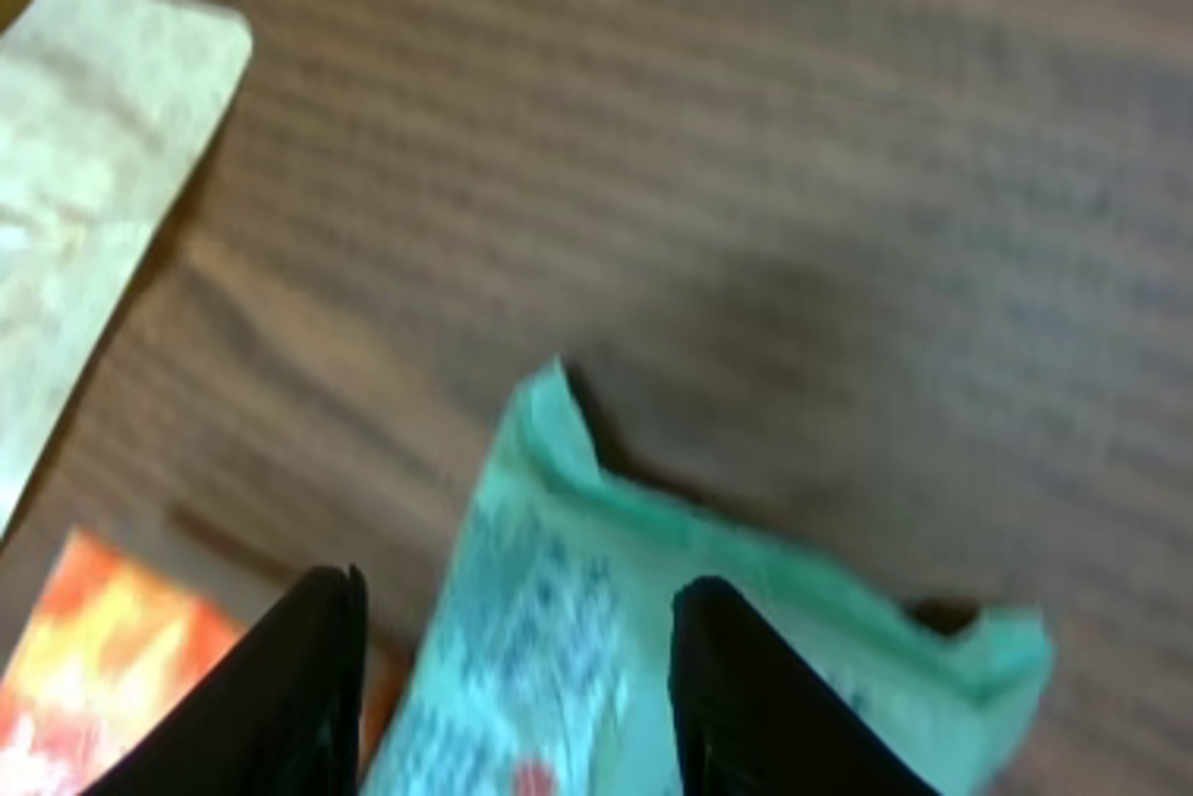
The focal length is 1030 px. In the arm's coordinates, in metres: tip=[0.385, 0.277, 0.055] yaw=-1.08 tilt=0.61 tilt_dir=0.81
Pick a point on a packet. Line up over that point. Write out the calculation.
Packet: at (530, 731)
Spot straight below the gripper: (592, 561)
Offset right in the picture ≈ -0.008 m
Offset up in the picture ≈ -0.021 m
Picture right, in the arm's axes = (cos(yaw), sin(yaw)) = (cos(-1.08), sin(-1.08)) = (0.471, -0.882)
Picture up, in the arm's axes = (-sin(yaw), cos(yaw)) = (0.882, 0.471)
Move = offset right × picture right + offset up × picture up = -0.008 × (0.471, -0.882) + (-0.021) × (0.882, 0.471) = (-0.022, -0.003) m
New position = tip + move = (0.385, 0.277) + (-0.022, -0.003) = (0.363, 0.274) m
Length of the move = √((-0.022)² + (-0.003)²) = 0.022 m
Lined up to begin with (within 0.02 m)? 0.022 ≥ 0.02, so no
